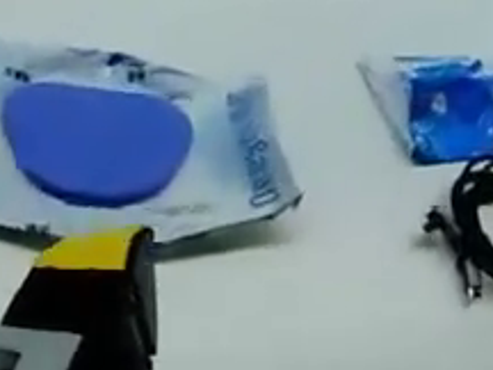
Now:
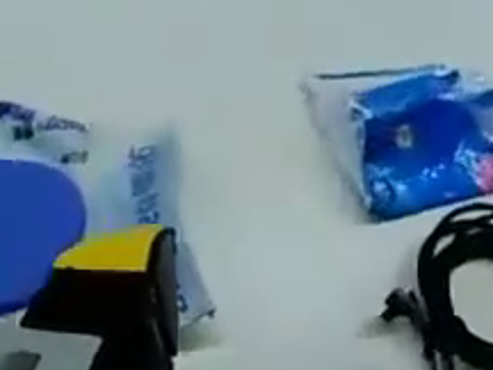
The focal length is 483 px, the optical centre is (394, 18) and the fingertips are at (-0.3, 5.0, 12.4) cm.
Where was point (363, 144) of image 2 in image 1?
[410, 103]
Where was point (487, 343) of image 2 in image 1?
out of view
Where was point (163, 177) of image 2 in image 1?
[257, 112]
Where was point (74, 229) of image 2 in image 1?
[183, 145]
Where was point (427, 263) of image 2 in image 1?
[459, 198]
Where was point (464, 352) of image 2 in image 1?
[489, 268]
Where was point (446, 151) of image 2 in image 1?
[471, 119]
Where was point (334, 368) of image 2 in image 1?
[385, 267]
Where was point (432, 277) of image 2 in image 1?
[463, 208]
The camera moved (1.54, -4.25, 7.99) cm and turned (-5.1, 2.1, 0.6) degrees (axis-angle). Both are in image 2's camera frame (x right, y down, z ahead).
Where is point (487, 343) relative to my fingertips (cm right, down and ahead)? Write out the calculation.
In image 1: out of view, so can't triangulate
Depth by eye ≈ 20.0 cm
Right of the camera ≈ 4.7 cm
Down from the camera ≈ 16.4 cm
Offset = (right, down, depth) - fingertips = (4.7, 16.4, 20.0) - (-0.3, 5.0, 12.4) = (5.0, 11.4, 7.6) cm
Between the fingers? no
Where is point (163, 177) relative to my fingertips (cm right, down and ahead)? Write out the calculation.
In image 1: (257, 112)
Lens distortion: too large to triangulate
Depth by eye ≈ 19.4 cm
Right of the camera ≈ -10.6 cm
Down from the camera ≈ 7.2 cm
Offset = (right, down, depth) - fingertips = (-10.6, 7.2, 19.4) - (-0.3, 5.0, 12.4) = (-10.3, 2.2, 7.0) cm
Between the fingers? no
